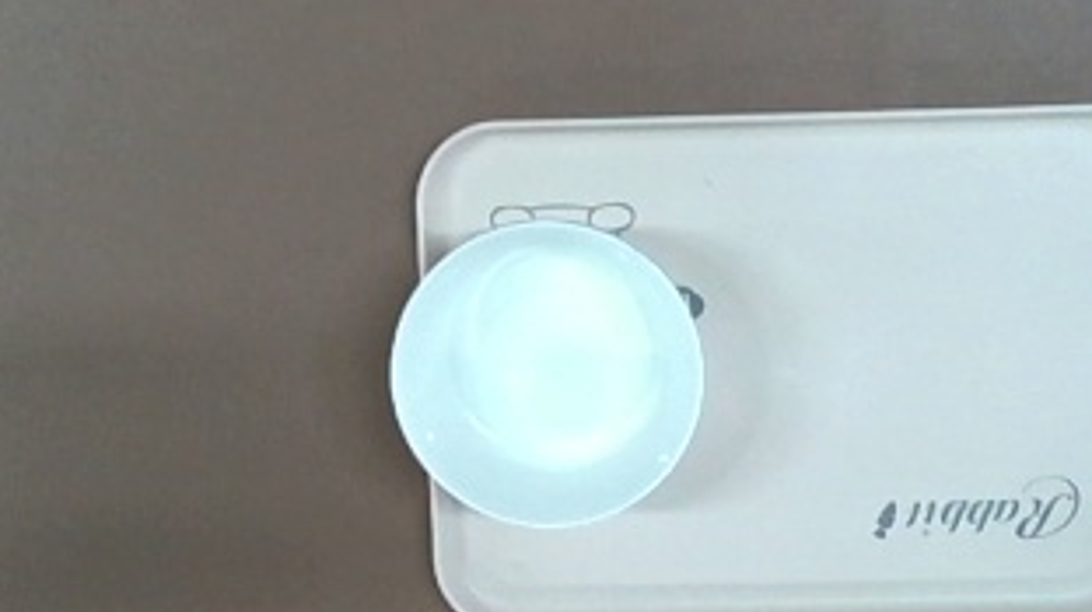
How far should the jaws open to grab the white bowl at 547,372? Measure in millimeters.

119mm.

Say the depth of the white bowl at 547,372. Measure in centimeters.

55.5cm.

